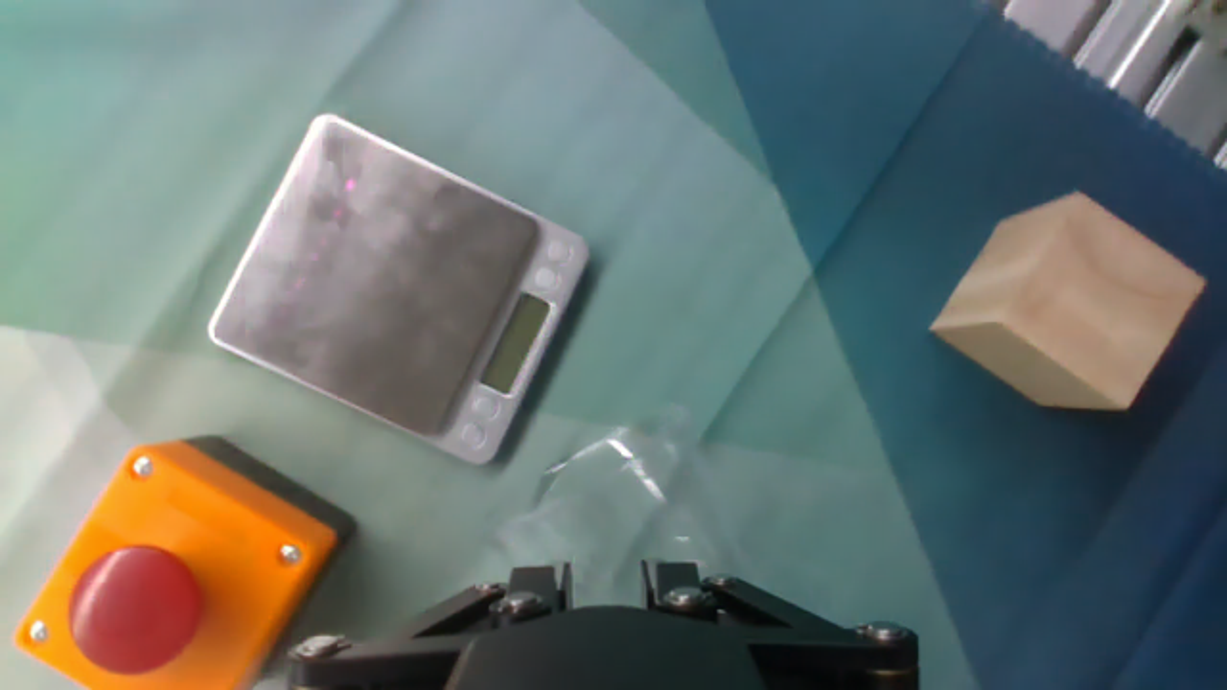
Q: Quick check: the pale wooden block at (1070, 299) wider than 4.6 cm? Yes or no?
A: Yes
